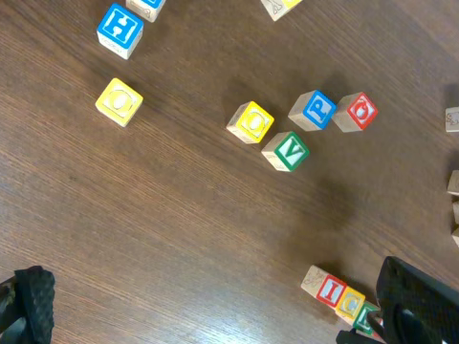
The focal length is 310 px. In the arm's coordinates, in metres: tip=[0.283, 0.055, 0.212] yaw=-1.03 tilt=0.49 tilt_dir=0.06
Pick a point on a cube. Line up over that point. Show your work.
Cube: pixel (121, 27)
Spot straight below the gripper: (151, 199)
Error right in the picture ~ -0.030 m
Error up in the picture ~ 0.154 m
Picture right, in the arm's axes = (cos(yaw), sin(yaw)) = (cos(-1.03), sin(-1.03)) = (0.515, -0.857)
Picture up, in the arm's axes = (-sin(yaw), cos(yaw)) = (0.857, 0.515)
Move = error right * picture right + error up * picture up = -0.030 * (0.515, -0.857) + 0.154 * (0.857, 0.515) = (0.117, 0.105) m
New position = tip + move = (0.283, 0.055) + (0.117, 0.105) = (0.400, 0.160) m
Distance to move = sqrt(0.117**2 + 0.105**2) = 0.157 m
Lined up already (within 0.02 m)? 0.157 >= 0.02, so no
